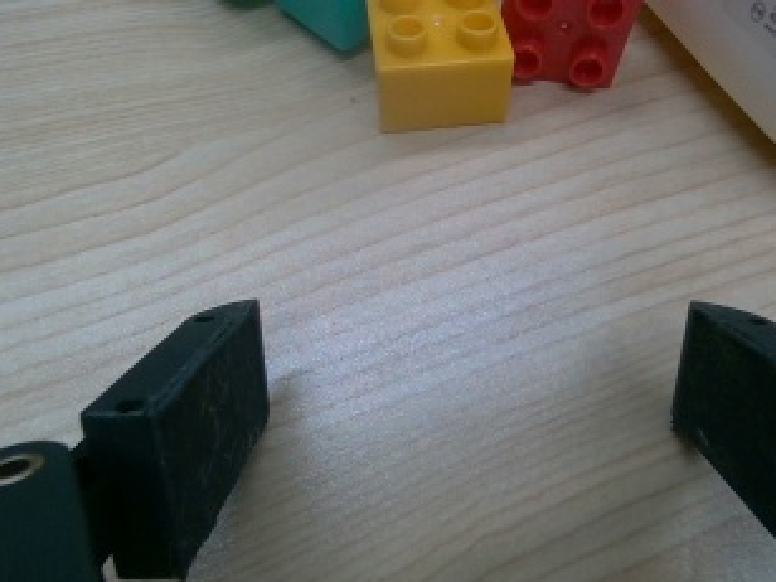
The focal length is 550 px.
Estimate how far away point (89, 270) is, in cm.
11.7
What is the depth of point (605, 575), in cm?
8.9
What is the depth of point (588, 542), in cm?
9.2
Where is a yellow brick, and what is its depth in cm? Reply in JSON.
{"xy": [439, 39], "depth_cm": 12.5}
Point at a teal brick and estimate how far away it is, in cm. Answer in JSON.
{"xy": [341, 31], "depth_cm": 14.3}
